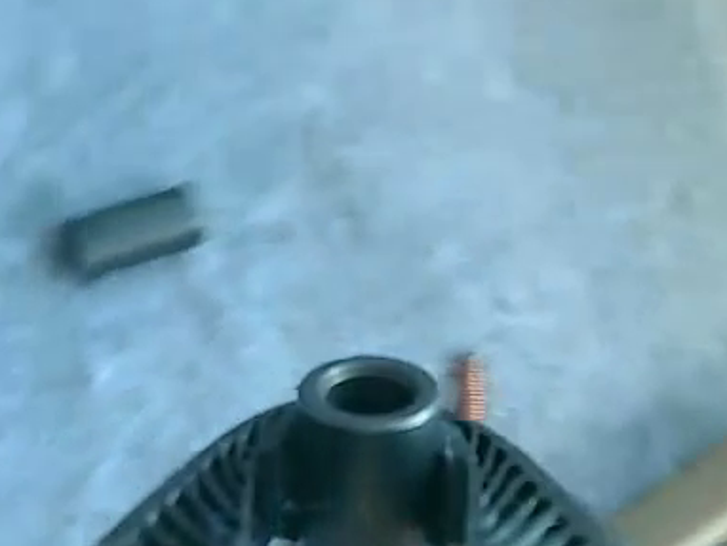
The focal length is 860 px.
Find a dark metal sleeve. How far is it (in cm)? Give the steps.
Position in the image: (136, 231)
Edge pixels: (59, 256), (195, 213)
Apparent size = √((195 - 59)² + (256 - 213)²) = 143 px
Real size ≈ 3.7 cm
Distance from the camera = focal length × real size / apparent size = 860 × 3.7 / 143 = 22.3 cm
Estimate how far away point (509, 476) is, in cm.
11.1
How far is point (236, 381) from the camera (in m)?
0.25
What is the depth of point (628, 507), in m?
0.29
